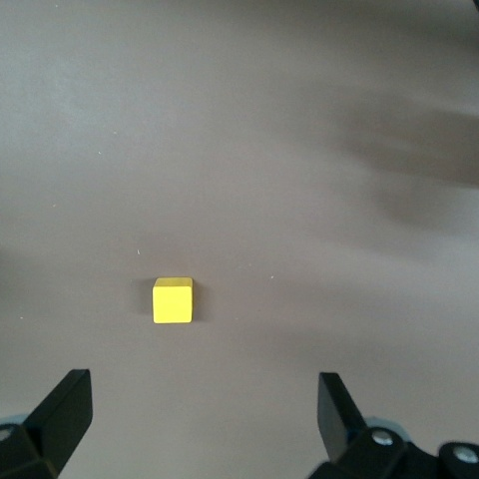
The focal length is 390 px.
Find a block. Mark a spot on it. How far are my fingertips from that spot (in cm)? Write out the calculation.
Where the fingertips would meet: at (208, 381), depth: about 16.4 cm
Block: at (173, 299), depth: about 50.3 cm
Ahead = object depth - fingertip depth = 50.3 - 16.4 = 33.9 cm
Right of the fingertips: about -6.8 cm
Down from the fingertips: about 1.7 cm
Distance = sqrt(ahead^2 + right^2 + down^2) = sqrt(33.9^2 + (-6.8)^2 + 1.7^2) = 34.6 cm
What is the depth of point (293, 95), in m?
0.51
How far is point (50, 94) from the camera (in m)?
0.50
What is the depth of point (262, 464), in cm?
60.3
